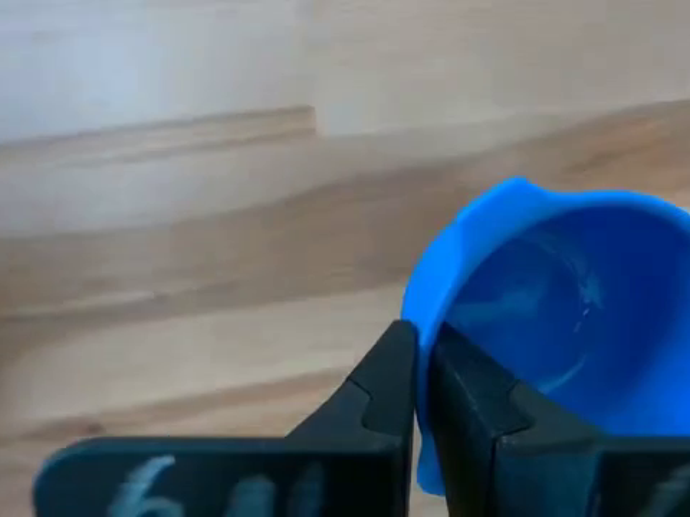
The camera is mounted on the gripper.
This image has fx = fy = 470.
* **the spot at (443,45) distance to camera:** 15.5 cm
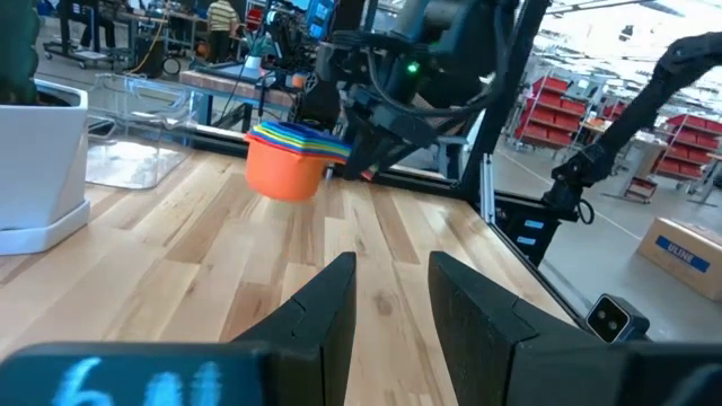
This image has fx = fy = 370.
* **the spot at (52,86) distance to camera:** 37.4 cm
